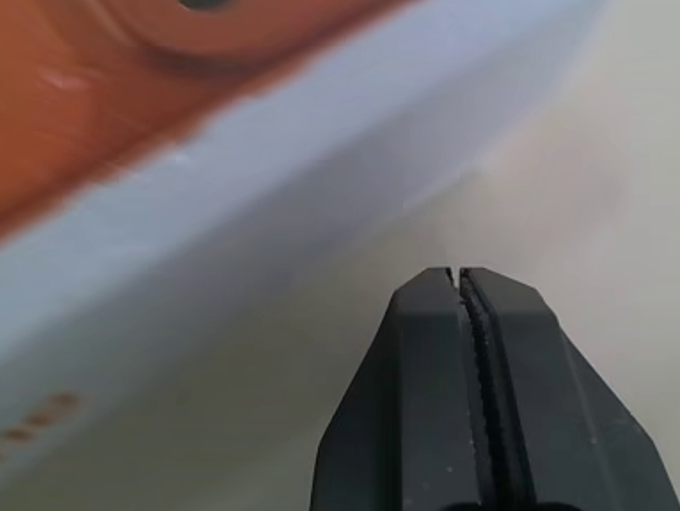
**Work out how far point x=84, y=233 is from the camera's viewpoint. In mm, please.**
Around 76 mm.

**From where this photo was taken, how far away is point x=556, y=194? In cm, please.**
Its depth is about 12.5 cm.

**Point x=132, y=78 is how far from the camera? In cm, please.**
Estimated at 8.1 cm.

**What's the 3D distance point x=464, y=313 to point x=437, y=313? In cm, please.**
approx 0.4 cm

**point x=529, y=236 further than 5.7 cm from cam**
Yes

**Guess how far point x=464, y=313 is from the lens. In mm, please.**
It's about 80 mm away.

